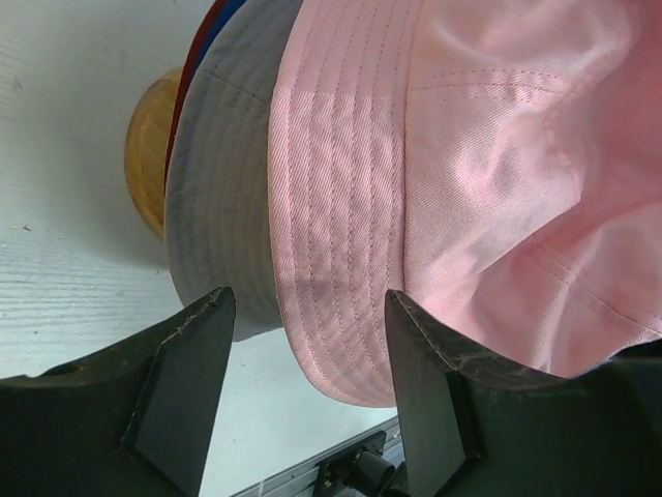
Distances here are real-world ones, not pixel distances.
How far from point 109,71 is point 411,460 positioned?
0.283 meters

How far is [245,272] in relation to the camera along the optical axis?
0.204m

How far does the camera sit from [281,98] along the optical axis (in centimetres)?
14.2

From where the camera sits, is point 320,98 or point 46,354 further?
point 46,354

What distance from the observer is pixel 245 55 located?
0.606 feet

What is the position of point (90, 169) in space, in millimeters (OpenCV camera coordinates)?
(-153, -55, 265)

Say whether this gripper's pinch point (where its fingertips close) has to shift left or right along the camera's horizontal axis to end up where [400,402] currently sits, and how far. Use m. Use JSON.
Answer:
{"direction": "right", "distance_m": 0.028}

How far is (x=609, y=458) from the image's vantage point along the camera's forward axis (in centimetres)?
3.6

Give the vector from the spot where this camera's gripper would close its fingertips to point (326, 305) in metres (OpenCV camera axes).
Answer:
(0.007, 0.005, 0.016)

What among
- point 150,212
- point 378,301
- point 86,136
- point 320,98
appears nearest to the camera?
point 320,98

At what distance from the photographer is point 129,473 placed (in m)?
0.074

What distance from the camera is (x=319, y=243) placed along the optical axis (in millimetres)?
154

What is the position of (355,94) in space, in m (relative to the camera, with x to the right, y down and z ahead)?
(0.012, -0.057, 0.147)

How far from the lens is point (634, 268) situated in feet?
0.566

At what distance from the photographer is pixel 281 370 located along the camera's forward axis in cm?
47.6

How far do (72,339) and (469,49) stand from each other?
0.969ft

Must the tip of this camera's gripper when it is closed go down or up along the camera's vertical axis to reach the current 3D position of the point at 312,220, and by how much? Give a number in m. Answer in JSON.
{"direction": "up", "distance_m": 0.029}

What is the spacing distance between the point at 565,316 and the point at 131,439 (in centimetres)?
18.5

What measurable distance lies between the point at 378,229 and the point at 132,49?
227 mm

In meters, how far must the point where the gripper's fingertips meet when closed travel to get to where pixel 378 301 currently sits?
0.033

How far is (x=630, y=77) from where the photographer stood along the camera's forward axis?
15.7 cm

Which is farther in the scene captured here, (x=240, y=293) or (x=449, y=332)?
(x=240, y=293)

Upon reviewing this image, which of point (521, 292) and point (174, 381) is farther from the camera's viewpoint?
point (521, 292)

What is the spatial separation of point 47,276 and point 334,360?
0.201 metres

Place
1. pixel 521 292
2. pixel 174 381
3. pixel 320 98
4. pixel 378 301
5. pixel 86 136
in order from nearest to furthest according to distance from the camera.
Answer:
1. pixel 174 381
2. pixel 320 98
3. pixel 378 301
4. pixel 521 292
5. pixel 86 136

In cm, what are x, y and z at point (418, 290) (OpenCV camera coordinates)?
(3.8, 1.5, 16.4)

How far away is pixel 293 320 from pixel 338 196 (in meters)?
0.052
